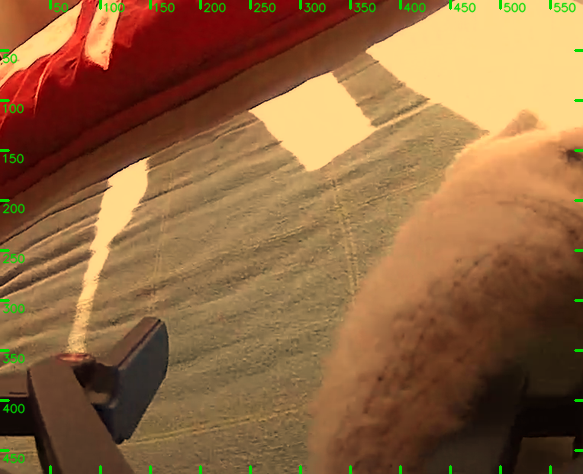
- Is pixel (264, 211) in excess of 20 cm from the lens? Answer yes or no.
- yes
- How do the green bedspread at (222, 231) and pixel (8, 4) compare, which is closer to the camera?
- the green bedspread at (222, 231)
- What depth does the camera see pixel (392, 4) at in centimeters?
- 61.1 cm
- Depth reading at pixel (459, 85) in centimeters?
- 43.4 cm
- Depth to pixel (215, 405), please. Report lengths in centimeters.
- 31.5 cm
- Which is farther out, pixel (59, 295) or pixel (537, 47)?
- pixel (59, 295)
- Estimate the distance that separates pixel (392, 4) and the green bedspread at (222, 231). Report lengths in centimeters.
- 35.2 cm
